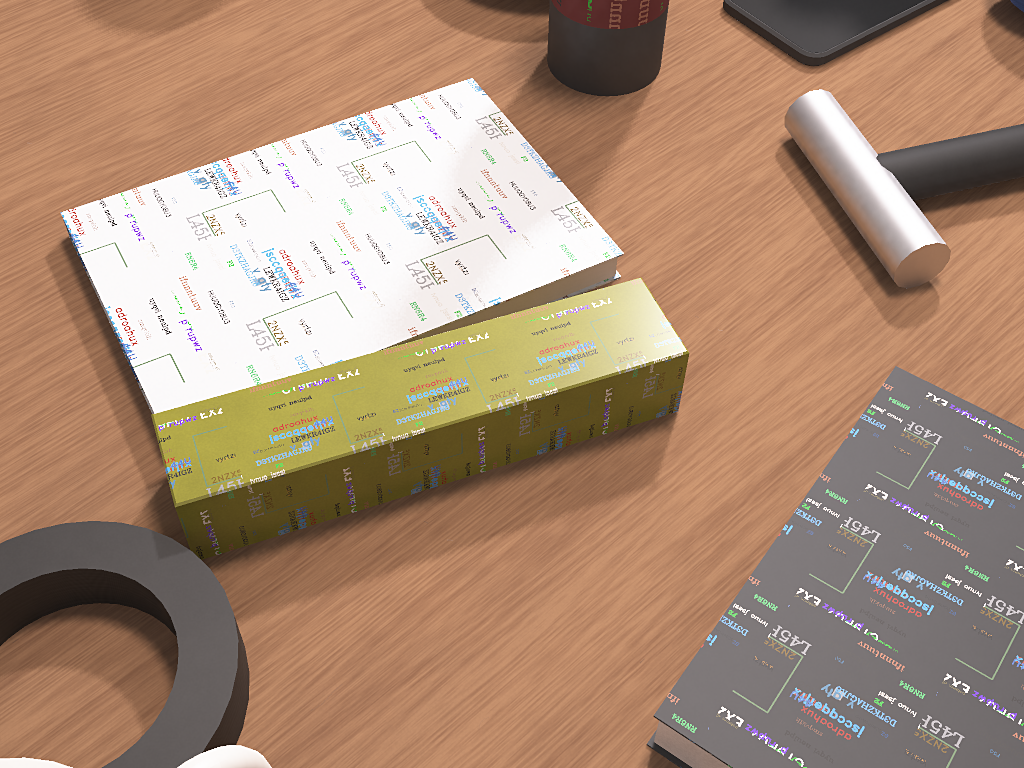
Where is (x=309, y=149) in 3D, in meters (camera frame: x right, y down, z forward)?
(-0.095, -0.110, 0.570)

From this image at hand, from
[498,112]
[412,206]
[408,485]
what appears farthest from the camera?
[498,112]

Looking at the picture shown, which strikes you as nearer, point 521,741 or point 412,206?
point 521,741

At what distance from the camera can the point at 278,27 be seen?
65.7 cm

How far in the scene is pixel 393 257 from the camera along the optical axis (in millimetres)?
525

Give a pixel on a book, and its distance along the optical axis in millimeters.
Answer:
[335,246], 529 millimeters

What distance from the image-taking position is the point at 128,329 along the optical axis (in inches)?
19.57

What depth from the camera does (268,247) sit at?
0.528 meters

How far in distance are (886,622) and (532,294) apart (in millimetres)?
200

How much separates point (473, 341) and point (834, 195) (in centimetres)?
20.4

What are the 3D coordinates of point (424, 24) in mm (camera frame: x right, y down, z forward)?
(-47, -195, 660)

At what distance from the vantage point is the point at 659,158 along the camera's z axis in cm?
59.2

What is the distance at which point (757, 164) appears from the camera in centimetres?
59.0

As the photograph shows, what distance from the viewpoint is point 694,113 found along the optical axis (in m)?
0.615

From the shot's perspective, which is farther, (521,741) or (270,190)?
(270,190)

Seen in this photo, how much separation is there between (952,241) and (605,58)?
0.189 metres

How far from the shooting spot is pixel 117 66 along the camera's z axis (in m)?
0.633

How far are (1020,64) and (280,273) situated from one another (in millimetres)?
407
